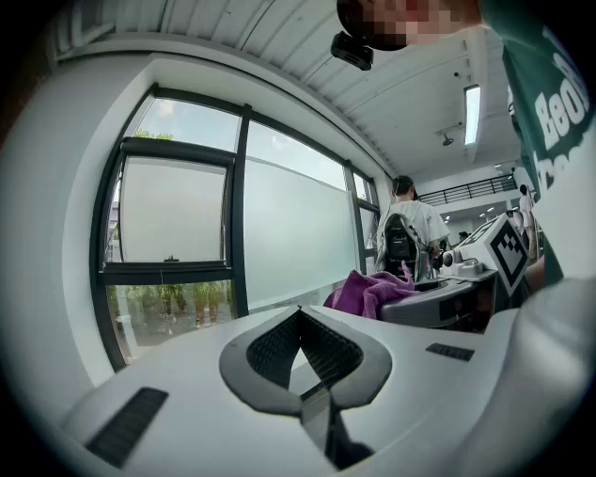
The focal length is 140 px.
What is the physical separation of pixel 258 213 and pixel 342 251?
116.4 cm

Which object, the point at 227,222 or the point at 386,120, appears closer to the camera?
the point at 227,222

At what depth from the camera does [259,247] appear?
1078 millimetres

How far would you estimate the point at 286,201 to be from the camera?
1272mm

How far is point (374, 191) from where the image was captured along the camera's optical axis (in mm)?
2551

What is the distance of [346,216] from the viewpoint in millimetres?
1883

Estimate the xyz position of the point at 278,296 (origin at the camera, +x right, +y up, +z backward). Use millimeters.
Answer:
(-164, -496, -1152)

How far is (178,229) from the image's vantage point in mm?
807

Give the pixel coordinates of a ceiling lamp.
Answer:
[472, 113]

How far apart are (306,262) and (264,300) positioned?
0.541m

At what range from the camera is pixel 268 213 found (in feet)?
3.763

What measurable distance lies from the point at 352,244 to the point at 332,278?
62.5 centimetres

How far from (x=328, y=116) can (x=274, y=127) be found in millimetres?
642

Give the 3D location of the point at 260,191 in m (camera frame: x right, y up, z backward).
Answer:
(-0.304, 0.386, -1.114)

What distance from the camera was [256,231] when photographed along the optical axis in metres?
1.067

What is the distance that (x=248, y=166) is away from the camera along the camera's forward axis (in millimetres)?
1049

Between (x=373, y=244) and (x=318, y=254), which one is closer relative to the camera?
(x=318, y=254)

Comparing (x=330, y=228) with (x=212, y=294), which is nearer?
(x=212, y=294)
